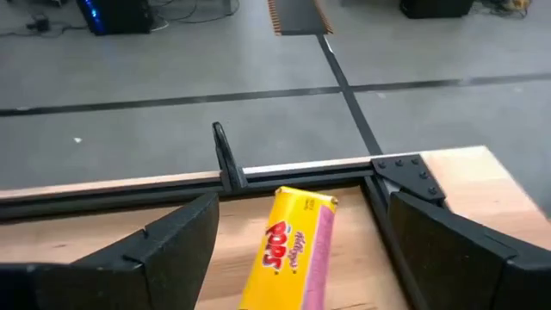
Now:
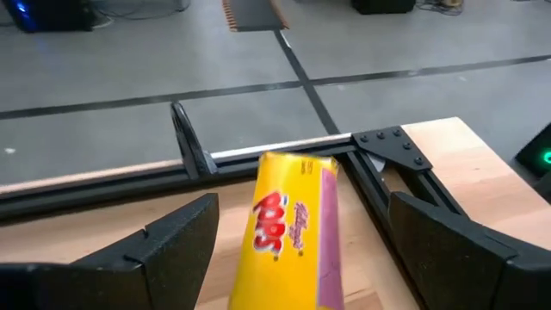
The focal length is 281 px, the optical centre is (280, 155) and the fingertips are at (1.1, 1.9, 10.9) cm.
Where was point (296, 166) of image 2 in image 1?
[301, 202]
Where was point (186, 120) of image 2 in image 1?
[224, 139]
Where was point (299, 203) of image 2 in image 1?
[299, 232]
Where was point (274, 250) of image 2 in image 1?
[276, 266]
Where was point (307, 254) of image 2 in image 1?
[299, 272]
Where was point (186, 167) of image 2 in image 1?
[222, 180]
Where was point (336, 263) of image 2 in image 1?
[321, 281]
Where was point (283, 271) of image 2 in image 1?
[280, 283]
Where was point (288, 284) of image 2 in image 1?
[280, 292]
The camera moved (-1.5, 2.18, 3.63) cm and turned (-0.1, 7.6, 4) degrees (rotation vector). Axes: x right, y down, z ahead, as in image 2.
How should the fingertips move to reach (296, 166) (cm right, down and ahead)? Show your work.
Match in image 1: (301, 202)
Lens distortion: small
Corrected for the turn = (301, 202) rotated by (0.1, -7.6, -4) degrees = (267, 201)
Parallax in y = 201 - 166 = 35 px
Pixels from centre = 201 - 155 = 46 px
Depth = (focal length · move down - pixels from centre · move ahead) / parallax = (281 · 2.18 - 46 · 3.63) / 35 = (612.58 - 166.98) / 35 = 445.6 / 35 = 12.7 cm
Right of the camera = (x - centre x) · depth / focal length = (296 - 280) · 12.7 / 281 = 0.7 cm
Down from the camera = (y - centre y) · depth / focal length = (166 - 155) · 12.7 / 281 = 0.5 cm
From the fingertips = (right, down, depth) - fingertips = (0.7, 0.5, 12.7) - (1.1, 1.9, 10.9) = (-0.4, -1.4, 1.8) cm
Would the fingertips close on that exact spot? no
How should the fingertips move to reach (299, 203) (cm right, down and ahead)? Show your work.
Match in image 1: (299, 232)
Lens distortion: small
Corrected for the turn = (299, 232) rotated by (0.1, -7.6, -4) degrees = (267, 231)
Parallax in x = 267 - 299 = -32 px
Pixels from centre = 267 - 280 = -13 px
Depth = (focal length · move right - pixels from centre · move ahead) / parallax = (281 · (-1.5) - (-13) · 3.63) / (-32) = (-421.5 - (-47.19)) / (-32) = -374.31 / (-32) = 11.7 cm
Right of the camera = (x - centre x) · depth / focal length = (299 - 280) · 11.7 / 281 = 0.8 cm
Down from the camera = (y - centre y) · depth / focal length = (203 - 155) · 11.7 / 281 = 2.0 cm
From the fingertips = (right, down, depth) - fingertips = (0.8, 2.0, 11.7) - (1.1, 1.9, 10.9) = (-0.3, 0.1, 0.8) cm
Would the fingertips close on that exact spot? maybe
